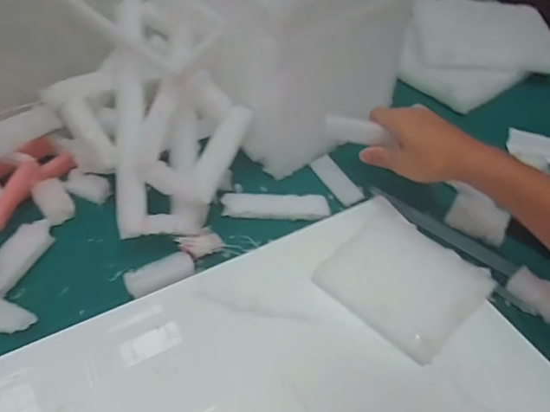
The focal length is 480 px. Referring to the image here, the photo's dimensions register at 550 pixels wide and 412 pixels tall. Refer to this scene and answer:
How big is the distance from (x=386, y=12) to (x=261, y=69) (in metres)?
0.16

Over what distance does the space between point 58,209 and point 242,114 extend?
228 mm

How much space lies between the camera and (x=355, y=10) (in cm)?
51.4

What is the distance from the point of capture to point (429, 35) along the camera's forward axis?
76.1cm

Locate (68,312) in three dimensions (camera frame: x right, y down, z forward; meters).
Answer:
(-0.197, 0.102, 0.462)

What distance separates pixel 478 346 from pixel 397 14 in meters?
0.37

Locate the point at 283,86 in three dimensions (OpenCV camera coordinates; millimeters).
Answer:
(9, -128, 519)

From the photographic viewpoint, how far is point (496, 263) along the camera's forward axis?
0.51 meters

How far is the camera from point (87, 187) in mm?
557

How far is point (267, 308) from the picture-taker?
462 millimetres

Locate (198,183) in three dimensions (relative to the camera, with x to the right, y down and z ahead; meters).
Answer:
(-0.075, -0.022, 0.473)

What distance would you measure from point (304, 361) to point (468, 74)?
20.02 inches

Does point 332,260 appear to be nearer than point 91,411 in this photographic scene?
No

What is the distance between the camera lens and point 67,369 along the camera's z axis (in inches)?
16.12

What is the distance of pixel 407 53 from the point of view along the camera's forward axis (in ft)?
2.44

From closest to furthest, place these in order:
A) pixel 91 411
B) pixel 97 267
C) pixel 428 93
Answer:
pixel 91 411 → pixel 97 267 → pixel 428 93

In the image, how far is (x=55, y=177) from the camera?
564mm

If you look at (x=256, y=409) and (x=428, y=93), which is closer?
(x=256, y=409)

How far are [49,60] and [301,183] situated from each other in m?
0.34

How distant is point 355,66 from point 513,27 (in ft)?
1.26

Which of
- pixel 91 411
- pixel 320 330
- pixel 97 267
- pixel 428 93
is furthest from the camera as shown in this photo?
pixel 428 93

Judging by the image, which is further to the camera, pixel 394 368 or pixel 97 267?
pixel 97 267

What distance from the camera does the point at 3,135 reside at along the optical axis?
1.692 feet
